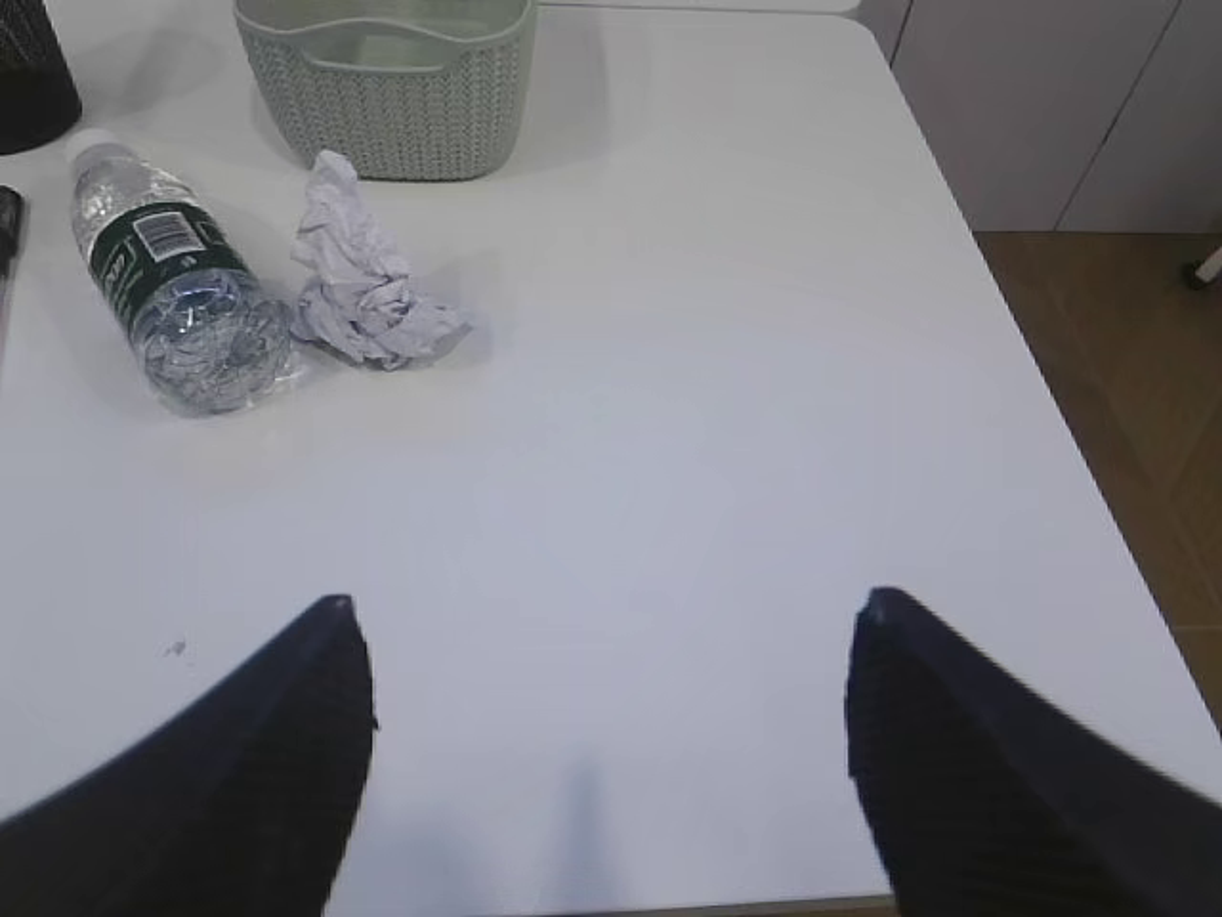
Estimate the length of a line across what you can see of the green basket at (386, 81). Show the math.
Physical span: about 13.7 cm
Edges: (260, 90), (526, 90)
Span in pixels = 526 - 260 = 266 px
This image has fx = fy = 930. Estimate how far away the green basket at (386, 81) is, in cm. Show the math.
Depth = focal length * physical span / span in pixels = 930 * 13.7 / 266 = 47.9 cm
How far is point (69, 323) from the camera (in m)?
0.445
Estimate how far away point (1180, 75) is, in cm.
139.2
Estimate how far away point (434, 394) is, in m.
0.434
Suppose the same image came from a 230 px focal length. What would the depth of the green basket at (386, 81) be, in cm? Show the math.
Depth = focal length * physical span / span in pixels = 230 * 13.7 / 266 = 11.8 cm
